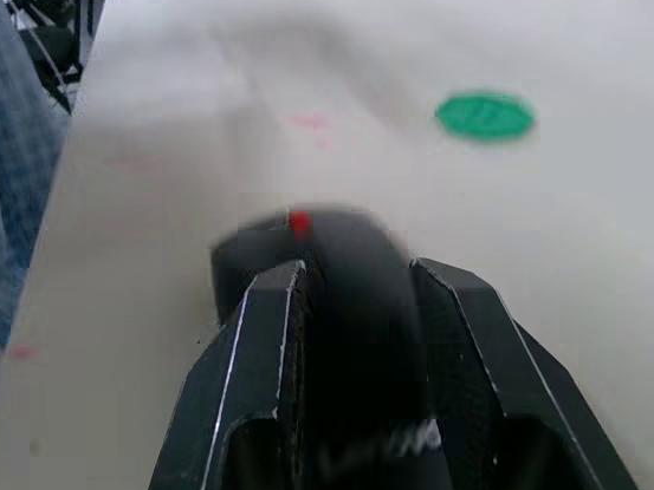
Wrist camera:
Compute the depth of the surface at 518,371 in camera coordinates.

63 millimetres

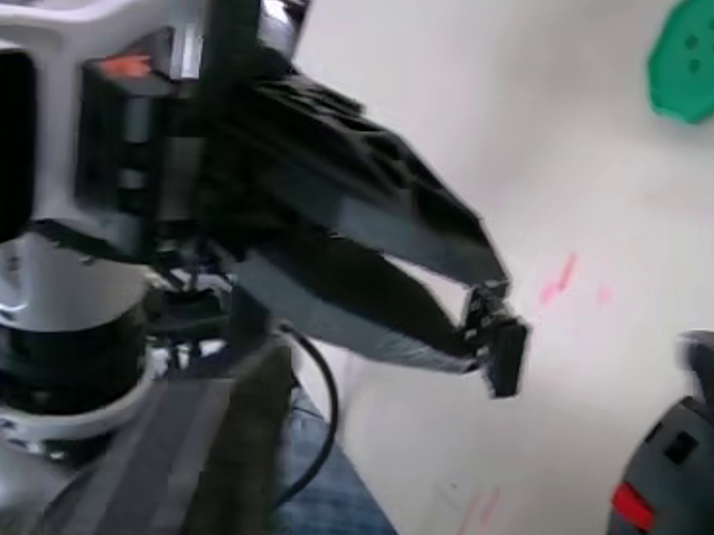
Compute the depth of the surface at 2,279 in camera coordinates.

280 millimetres

